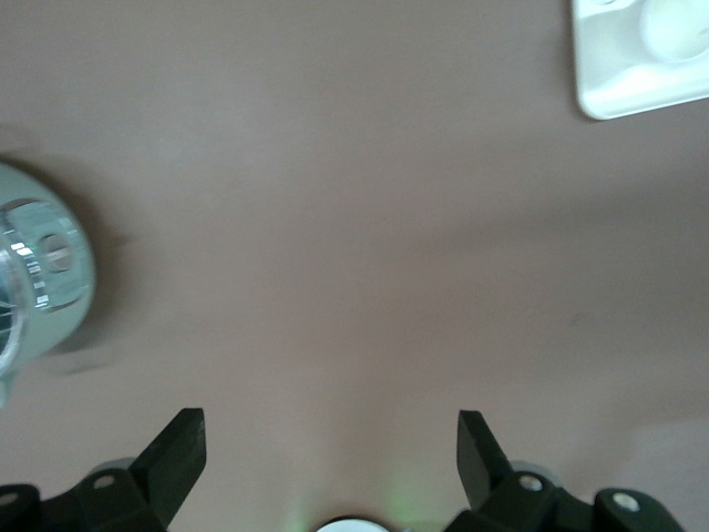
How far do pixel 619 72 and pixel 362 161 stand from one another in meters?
0.299

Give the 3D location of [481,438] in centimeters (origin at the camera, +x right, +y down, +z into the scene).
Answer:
(3.7, 5.1, 12.9)

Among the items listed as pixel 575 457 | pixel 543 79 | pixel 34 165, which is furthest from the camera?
pixel 575 457

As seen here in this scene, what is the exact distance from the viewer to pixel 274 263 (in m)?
0.544

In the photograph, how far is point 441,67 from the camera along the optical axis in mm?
474

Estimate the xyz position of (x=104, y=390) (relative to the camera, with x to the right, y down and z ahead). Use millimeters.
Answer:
(-358, 169, 602)

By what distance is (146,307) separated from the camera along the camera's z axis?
564 mm

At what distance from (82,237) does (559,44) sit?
1.931 feet

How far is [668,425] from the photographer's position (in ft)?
1.996

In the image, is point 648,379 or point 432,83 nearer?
point 432,83

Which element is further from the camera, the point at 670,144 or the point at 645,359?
the point at 645,359

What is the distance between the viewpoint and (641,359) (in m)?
0.578

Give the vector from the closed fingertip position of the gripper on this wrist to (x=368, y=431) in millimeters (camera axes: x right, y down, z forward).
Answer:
(25, 169, 453)

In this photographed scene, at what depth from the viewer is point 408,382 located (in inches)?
23.34

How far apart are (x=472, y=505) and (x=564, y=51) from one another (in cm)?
49.7

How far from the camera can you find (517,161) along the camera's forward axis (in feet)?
1.649

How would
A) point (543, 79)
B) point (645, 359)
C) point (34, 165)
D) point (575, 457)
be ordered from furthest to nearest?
point (575, 457) > point (645, 359) > point (34, 165) > point (543, 79)

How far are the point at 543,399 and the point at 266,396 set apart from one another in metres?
0.388

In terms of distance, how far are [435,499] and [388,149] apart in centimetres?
52.1

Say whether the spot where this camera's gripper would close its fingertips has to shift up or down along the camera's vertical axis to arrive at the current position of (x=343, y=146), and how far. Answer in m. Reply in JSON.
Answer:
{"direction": "up", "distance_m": 0.207}

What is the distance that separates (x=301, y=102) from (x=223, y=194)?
144 millimetres

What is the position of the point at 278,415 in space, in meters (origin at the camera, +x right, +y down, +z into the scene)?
(-0.113, 0.206, 0.611)

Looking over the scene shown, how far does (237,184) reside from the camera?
1.689 feet

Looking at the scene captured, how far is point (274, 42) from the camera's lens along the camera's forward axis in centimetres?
46.9

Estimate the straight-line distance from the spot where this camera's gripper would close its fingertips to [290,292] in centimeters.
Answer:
40.0

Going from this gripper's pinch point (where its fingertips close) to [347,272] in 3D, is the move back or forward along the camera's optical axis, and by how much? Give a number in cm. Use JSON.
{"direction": "forward", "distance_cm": 38.1}
